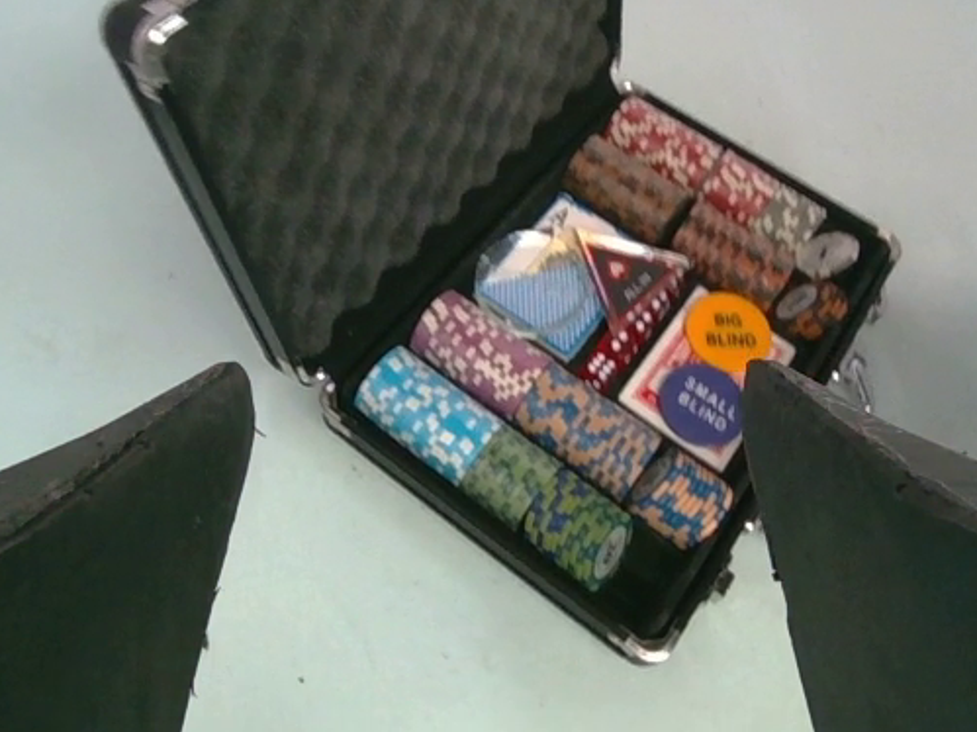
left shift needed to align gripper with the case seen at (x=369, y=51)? Yes.
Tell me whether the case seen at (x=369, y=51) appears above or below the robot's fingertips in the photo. Above.
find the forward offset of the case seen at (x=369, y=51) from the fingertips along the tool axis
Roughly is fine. About 0.23 m.
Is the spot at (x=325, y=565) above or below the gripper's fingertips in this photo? Below.
